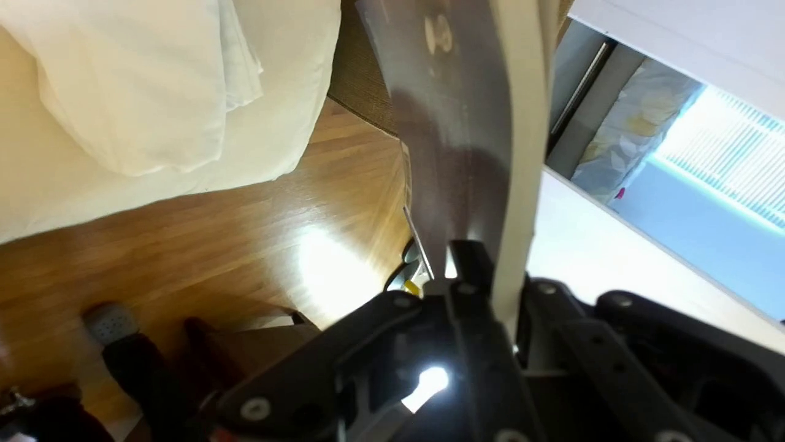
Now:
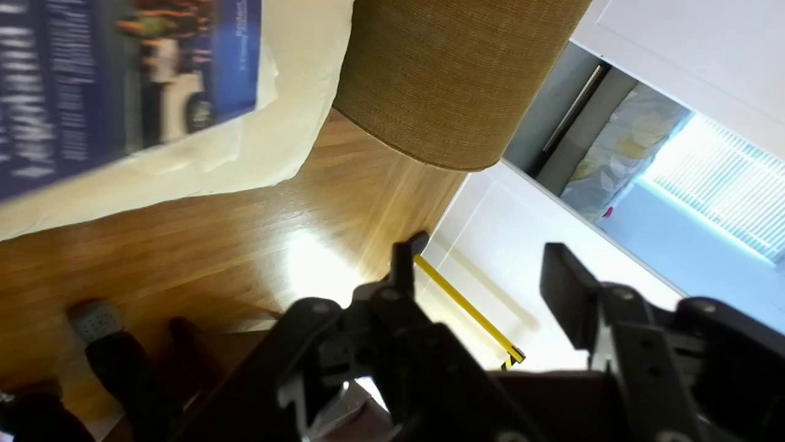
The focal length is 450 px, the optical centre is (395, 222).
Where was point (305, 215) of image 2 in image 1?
[312, 210]
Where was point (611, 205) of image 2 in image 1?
[623, 185]
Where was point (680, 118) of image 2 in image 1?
[691, 92]
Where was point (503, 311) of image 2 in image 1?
hidden
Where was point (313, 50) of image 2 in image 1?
[302, 39]
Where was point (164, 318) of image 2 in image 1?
[178, 319]
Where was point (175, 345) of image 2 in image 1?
[190, 345]
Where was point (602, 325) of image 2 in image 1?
on the gripper
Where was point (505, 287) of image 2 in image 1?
hidden
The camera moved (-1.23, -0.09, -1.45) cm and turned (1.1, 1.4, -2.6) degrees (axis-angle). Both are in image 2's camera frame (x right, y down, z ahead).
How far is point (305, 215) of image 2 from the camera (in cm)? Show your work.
In image 1: (312, 210)
Lens distortion: small
With the camera's turn undone = (312, 210) rotated by (-1.1, -1.4, 2.6) degrees = (301, 215)
Parallax in x = 301 - 305 = -4 px, too small to triangulate
Estimated depth ~ 180.9 cm
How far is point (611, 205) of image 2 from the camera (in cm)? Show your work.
In image 1: (623, 185)
Lens distortion: small
With the camera's turn undone = (623, 185) rotated by (-1.1, -1.4, 2.6) degrees = (610, 204)
Parallax in x = 610 - 611 = -1 px, too small to triangulate
Estimated depth ~ 202.8 cm
